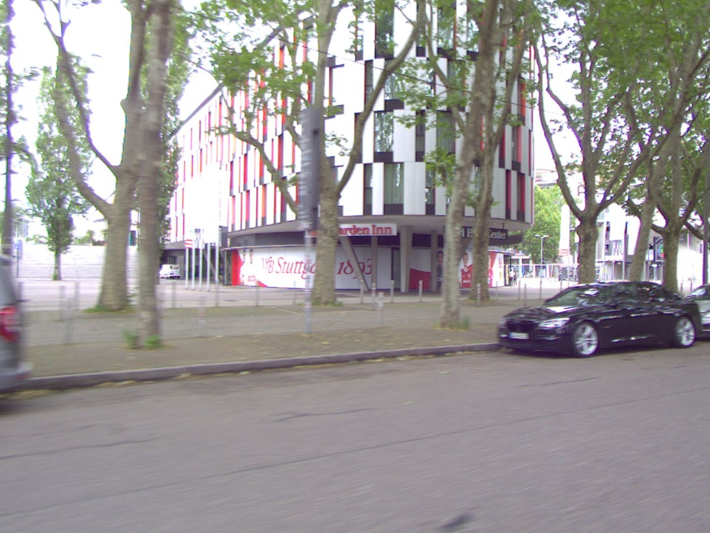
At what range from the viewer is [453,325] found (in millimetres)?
13412

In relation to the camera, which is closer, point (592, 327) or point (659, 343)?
point (592, 327)

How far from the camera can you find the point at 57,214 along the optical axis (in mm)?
59177

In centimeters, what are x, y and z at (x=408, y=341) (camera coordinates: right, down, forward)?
(108, 146, 1117)

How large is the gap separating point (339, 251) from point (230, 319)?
92.4ft

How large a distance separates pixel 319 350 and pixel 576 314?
4988mm

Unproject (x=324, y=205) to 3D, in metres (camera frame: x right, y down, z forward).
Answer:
(-1.09, -2.12, 19.80)

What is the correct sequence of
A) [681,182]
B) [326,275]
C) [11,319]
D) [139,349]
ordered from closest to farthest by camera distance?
[11,319]
[139,349]
[326,275]
[681,182]

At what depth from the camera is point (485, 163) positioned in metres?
21.6

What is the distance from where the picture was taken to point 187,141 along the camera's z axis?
61.5m

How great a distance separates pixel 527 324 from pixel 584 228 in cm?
1843

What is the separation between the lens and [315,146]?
1243 centimetres

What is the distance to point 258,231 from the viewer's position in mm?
46521

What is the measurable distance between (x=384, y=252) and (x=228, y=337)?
32.5 metres

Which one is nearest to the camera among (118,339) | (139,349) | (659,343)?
(139,349)

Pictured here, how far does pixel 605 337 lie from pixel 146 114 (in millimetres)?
9599

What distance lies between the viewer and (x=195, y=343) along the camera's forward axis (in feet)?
33.3

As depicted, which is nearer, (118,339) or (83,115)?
(118,339)

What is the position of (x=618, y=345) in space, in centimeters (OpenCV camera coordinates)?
(557, 159, 1160)

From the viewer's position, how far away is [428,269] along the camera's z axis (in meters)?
45.1

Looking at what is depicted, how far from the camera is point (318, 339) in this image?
11222mm

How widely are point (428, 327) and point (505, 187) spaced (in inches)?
934

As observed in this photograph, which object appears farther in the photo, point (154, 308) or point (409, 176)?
point (409, 176)
